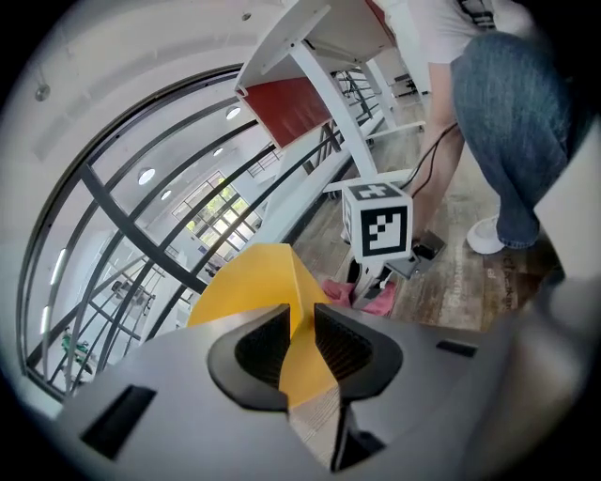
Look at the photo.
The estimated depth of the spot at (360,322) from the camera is 6.7 cm.
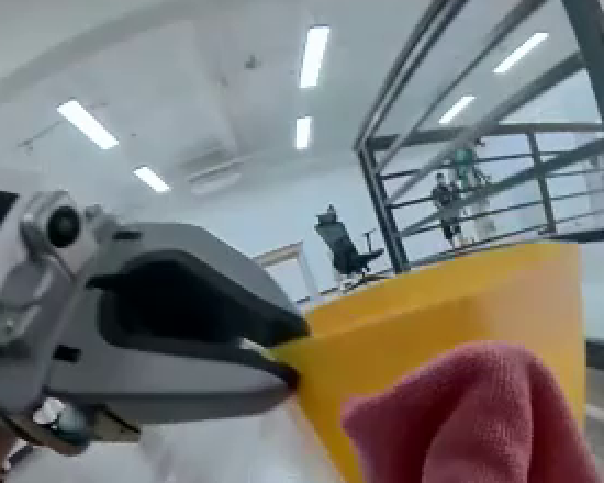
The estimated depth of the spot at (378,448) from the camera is 8.8 cm.
